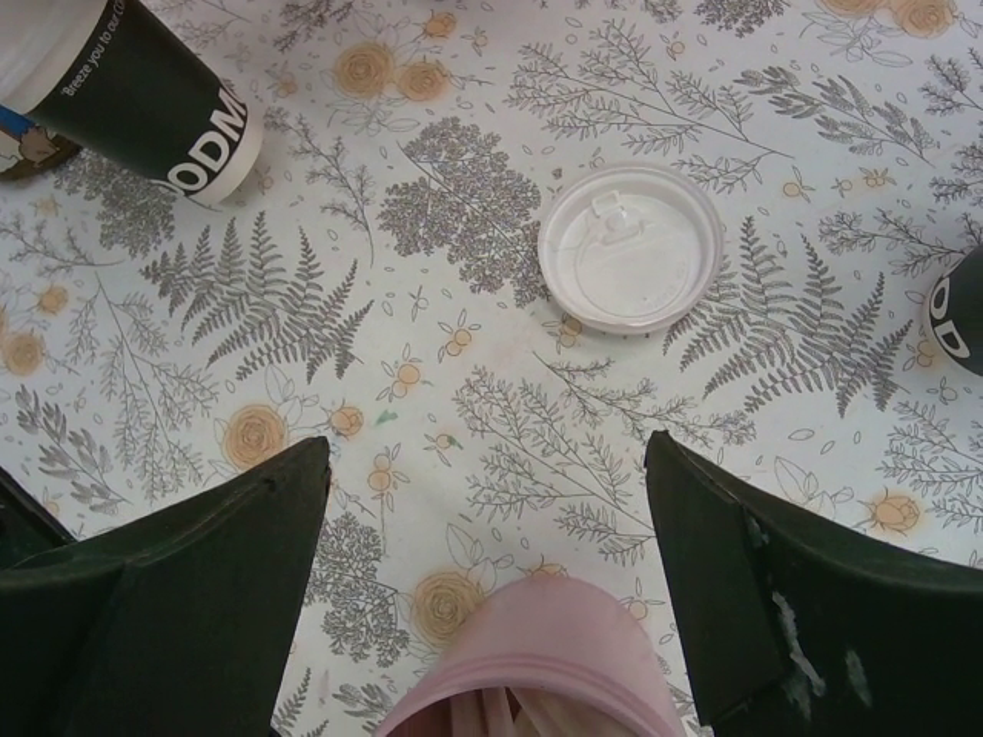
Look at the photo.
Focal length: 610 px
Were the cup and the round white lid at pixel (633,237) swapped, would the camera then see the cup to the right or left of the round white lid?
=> Right.
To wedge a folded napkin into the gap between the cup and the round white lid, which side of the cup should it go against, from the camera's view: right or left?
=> Right.
